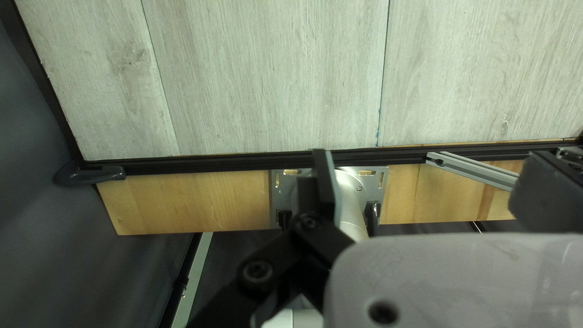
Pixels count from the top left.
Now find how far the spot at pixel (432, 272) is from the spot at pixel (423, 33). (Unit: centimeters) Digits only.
42.2

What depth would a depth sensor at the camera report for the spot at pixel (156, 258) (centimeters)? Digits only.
69.5

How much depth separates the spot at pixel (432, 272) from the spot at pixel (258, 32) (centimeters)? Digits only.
35.1

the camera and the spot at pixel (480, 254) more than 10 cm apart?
No.

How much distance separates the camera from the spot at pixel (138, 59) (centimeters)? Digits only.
44.3

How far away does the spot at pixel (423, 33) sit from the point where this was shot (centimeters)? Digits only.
42.1

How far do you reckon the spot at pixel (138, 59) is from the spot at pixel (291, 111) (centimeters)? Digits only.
21.9

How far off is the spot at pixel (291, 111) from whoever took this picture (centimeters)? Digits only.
47.6

